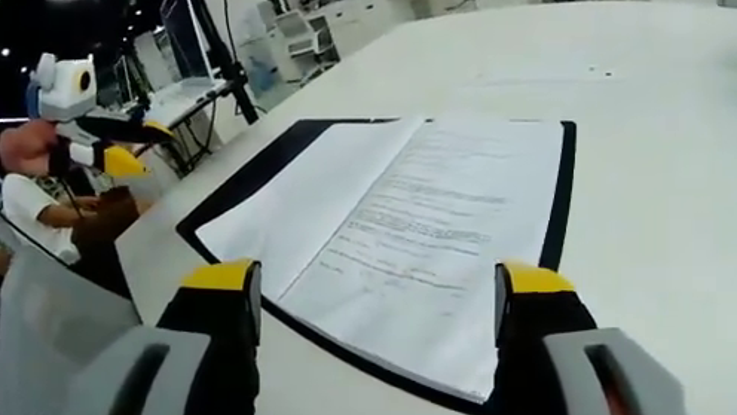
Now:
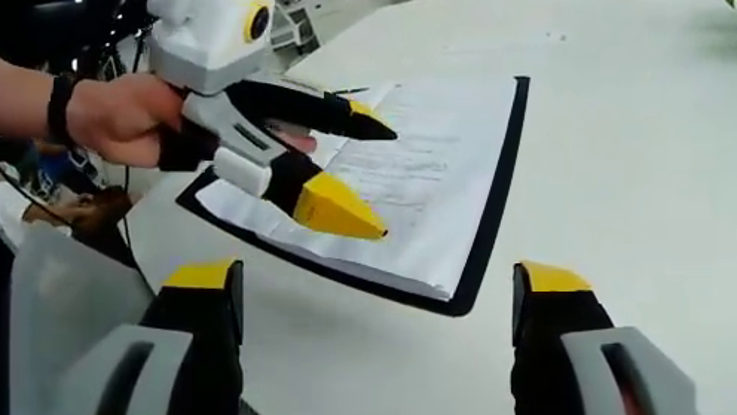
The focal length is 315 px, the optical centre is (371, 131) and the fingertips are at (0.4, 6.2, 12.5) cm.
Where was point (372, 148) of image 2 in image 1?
[398, 201]
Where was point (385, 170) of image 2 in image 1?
[414, 234]
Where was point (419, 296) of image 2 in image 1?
[450, 396]
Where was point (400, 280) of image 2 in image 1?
[430, 381]
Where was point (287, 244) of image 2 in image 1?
[298, 316]
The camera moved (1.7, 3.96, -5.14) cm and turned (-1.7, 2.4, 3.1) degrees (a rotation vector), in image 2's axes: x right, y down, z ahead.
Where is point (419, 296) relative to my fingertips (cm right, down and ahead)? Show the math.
Match in image 1: (450, 396)
Lens distortion: too large to triangulate
Depth by eye ≈ 19.4 cm
Right of the camera ≈ 3.3 cm
Down from the camera ≈ 11.4 cm
From the fingertips = (right, down, depth) − fingertips = (3.3, 11.4, 19.4) − (0.4, 6.2, 12.5) = (2.9, 5.2, 6.9) cm
Is that point where the fingertips would close? no
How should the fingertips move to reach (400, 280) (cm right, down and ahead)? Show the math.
Match in image 1: (430, 381)
Lens distortion: too large to triangulate
Depth by eye ≈ 20.1 cm
Right of the camera ≈ 2.0 cm
Down from the camera ≈ 10.3 cm
From the fingertips = (right, down, depth) − fingertips = (2.0, 10.3, 20.1) − (0.4, 6.2, 12.5) = (1.6, 4.1, 7.6) cm
Is that point where the fingertips would close? no
